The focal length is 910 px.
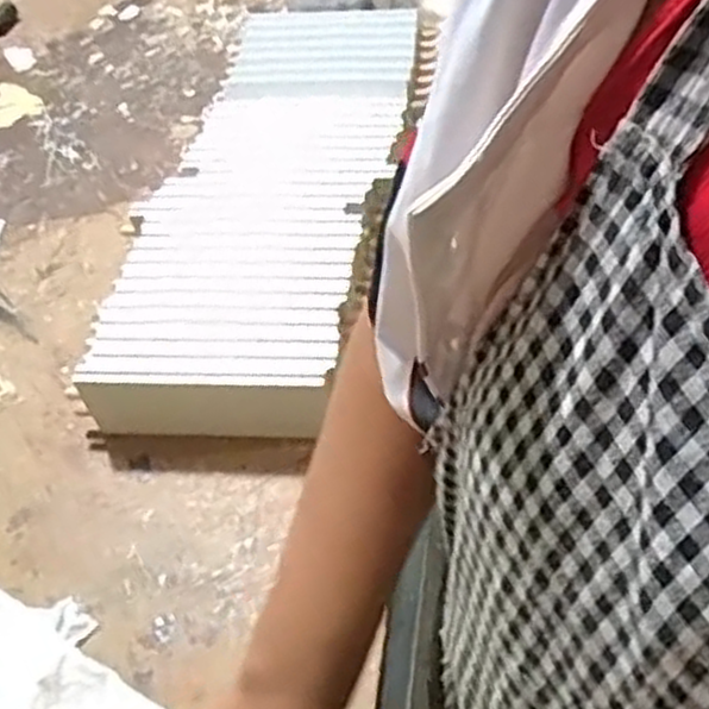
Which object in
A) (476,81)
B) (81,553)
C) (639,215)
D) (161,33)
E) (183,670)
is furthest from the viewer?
(161,33)

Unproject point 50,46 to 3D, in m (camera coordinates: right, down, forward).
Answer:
(-0.365, -0.371, 1.105)

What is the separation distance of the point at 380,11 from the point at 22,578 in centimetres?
64.2

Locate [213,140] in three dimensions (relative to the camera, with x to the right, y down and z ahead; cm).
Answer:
(-12.7, -19.3, 82.3)

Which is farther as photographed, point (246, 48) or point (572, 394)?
point (246, 48)

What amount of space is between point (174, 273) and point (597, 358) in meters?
0.52

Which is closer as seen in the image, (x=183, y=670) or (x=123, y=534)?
(x=183, y=670)

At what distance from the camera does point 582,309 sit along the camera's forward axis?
0.24 m

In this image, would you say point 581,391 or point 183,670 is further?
point 183,670

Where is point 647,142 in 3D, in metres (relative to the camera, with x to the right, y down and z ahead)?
(0.073, -0.053, 0.220)

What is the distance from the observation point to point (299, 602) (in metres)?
0.45

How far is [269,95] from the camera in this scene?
2.809ft

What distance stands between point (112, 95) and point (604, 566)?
902 mm

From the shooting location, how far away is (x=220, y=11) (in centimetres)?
110.2

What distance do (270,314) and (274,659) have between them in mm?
281

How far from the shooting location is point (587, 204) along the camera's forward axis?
0.24 metres

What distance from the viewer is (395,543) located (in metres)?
0.45

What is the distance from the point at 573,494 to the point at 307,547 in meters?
0.23

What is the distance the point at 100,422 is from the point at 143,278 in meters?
0.11

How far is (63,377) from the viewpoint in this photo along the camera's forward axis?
2.462ft

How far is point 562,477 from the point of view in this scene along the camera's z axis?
0.815 feet

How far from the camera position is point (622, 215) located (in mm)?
230

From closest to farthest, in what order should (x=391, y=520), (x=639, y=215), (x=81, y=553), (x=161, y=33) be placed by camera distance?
(x=639, y=215) < (x=391, y=520) < (x=81, y=553) < (x=161, y=33)
